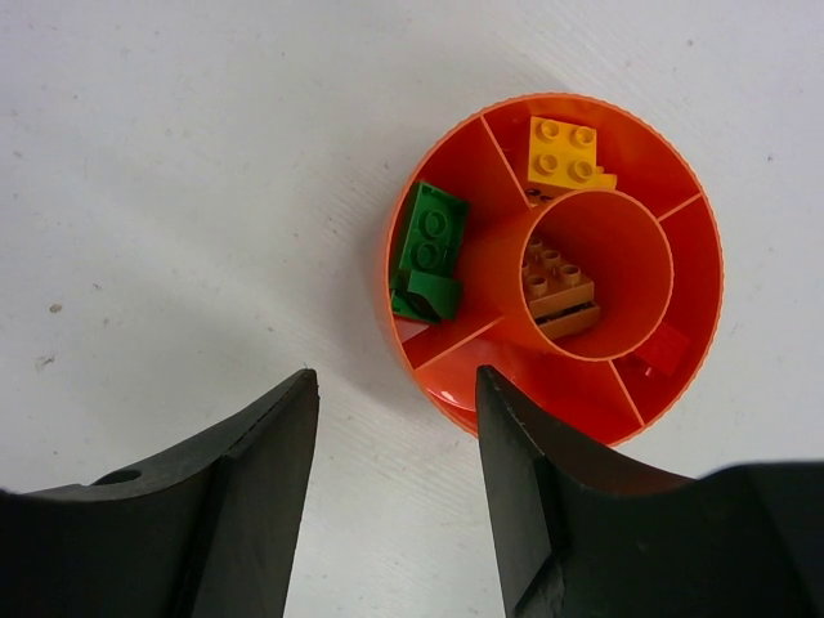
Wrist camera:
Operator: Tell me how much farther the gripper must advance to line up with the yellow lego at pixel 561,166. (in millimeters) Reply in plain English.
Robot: The approach-axis offset between the TCP and the yellow lego at pixel 561,166 is 108 millimeters.
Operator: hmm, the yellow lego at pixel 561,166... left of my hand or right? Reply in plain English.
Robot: Compared with the jaws, the yellow lego at pixel 561,166 is off to the right.
